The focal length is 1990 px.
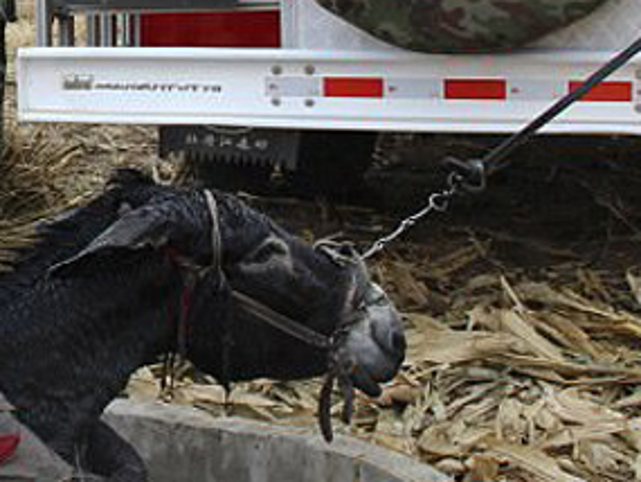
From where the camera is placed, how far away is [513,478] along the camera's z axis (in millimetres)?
4832

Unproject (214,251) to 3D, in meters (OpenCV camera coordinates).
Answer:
(-0.19, 0.02, 3.52)

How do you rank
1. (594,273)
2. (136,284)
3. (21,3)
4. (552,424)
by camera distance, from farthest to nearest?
(21,3) → (594,273) → (552,424) → (136,284)

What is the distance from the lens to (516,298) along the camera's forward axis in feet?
20.3

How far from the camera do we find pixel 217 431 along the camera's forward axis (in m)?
4.38

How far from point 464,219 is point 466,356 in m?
1.78

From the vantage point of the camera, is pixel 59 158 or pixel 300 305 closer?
pixel 300 305

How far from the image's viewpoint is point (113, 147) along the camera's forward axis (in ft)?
28.8

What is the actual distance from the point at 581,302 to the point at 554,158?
86.1 inches

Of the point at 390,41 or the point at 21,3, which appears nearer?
the point at 390,41

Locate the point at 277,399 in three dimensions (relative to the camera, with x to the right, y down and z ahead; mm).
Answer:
(-114, 422, 5322)

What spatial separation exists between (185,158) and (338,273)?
417cm

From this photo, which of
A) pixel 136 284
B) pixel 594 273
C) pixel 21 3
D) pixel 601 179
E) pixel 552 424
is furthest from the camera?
pixel 21 3

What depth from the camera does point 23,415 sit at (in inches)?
138

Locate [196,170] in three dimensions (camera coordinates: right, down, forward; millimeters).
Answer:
(-470, -269, 7544)

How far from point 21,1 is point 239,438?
11053mm

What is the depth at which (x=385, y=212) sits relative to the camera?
24.9 feet

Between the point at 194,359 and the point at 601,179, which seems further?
the point at 601,179

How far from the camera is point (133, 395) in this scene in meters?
5.03

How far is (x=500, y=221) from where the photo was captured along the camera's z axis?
7.37 metres

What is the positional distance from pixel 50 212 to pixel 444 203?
122 inches

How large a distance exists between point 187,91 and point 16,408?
2.43m

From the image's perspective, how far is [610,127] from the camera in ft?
18.1
